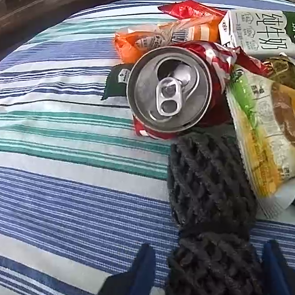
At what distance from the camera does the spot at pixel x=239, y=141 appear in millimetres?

138

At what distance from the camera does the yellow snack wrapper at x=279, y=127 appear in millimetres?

127

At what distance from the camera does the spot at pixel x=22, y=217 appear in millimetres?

173

